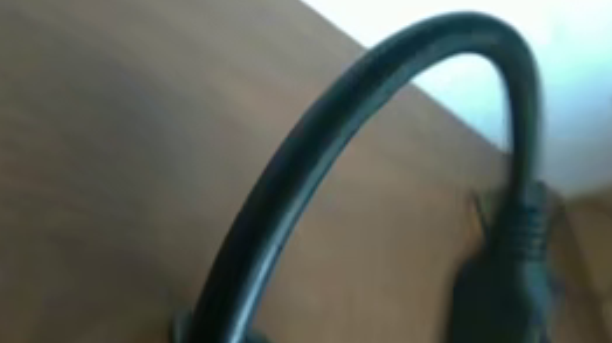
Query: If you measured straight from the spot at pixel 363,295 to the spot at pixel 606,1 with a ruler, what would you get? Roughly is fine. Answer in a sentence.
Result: The 3D distance between the spot at pixel 363,295 and the spot at pixel 606,1 comes to 363 mm.
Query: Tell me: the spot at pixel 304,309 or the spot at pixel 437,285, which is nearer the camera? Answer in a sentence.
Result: Checking the spot at pixel 304,309 against the spot at pixel 437,285, the one with less depth is the spot at pixel 304,309.
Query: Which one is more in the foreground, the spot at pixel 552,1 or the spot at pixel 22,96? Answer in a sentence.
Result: In this photo, of the spot at pixel 552,1 and the spot at pixel 22,96, the one closer to the camera is the spot at pixel 22,96.
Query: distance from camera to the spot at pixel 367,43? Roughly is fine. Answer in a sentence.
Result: Relative to the camera, the spot at pixel 367,43 sits at a depth of 664 mm.
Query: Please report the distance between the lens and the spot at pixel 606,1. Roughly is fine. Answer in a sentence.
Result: The spot at pixel 606,1 appears at a camera distance of 682 mm.
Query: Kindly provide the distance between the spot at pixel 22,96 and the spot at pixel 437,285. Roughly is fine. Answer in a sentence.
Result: The 3D distance between the spot at pixel 22,96 and the spot at pixel 437,285 comes to 382 mm.
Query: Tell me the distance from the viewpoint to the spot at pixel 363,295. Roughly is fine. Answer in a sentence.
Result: In camera coordinates, the spot at pixel 363,295 has a depth of 490 mm.
